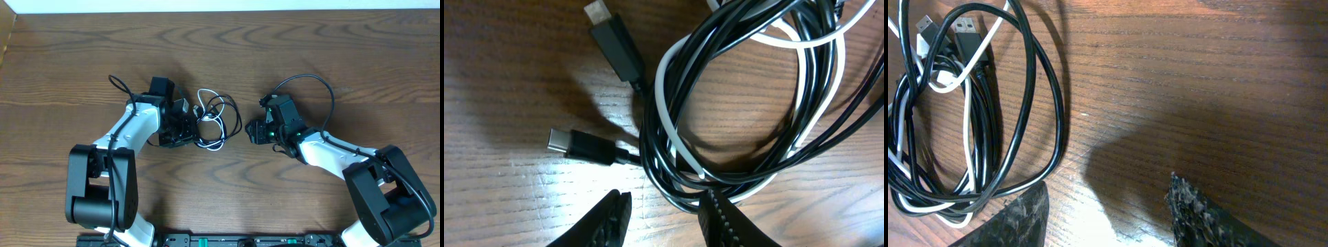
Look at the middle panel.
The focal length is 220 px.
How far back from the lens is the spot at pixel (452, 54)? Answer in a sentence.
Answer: The estimated depth of the spot at pixel (452, 54) from the camera is 6.5 cm.
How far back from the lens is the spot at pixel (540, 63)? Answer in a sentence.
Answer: The estimated depth of the spot at pixel (540, 63) from the camera is 7.4 cm.
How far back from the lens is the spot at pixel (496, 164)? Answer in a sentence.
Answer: The estimated depth of the spot at pixel (496, 164) from the camera is 8.5 cm.
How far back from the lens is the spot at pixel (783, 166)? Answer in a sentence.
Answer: The estimated depth of the spot at pixel (783, 166) from the camera is 13.2 cm.
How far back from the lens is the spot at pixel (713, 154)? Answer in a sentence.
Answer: The estimated depth of the spot at pixel (713, 154) from the camera is 12.6 cm.
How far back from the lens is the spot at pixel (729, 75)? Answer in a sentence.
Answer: The estimated depth of the spot at pixel (729, 75) from the camera is 10.5 cm.
